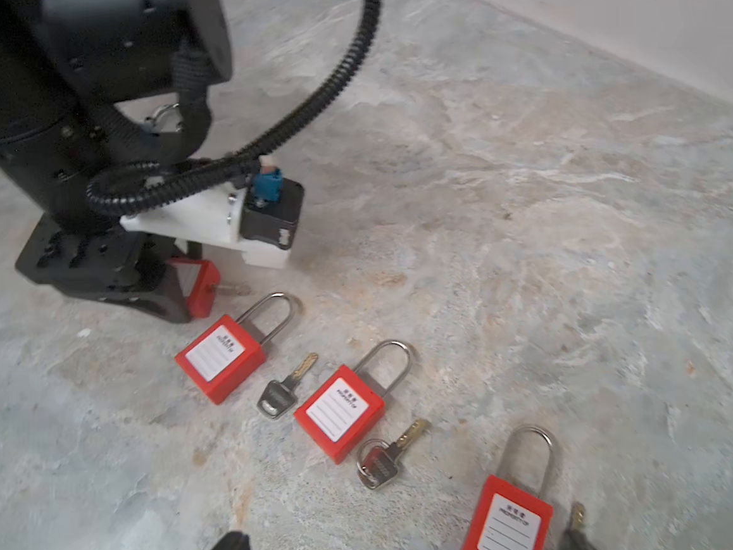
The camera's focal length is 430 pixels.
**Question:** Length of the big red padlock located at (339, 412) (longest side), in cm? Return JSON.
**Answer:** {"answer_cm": 9}

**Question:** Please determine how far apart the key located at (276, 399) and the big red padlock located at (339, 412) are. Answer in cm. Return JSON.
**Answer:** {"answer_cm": 5}

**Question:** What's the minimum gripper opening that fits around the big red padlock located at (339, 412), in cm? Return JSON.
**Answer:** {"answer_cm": 4}

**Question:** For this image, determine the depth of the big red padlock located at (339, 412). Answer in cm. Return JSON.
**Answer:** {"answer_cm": 27}

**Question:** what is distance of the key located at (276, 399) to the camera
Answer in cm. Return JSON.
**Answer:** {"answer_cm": 29}

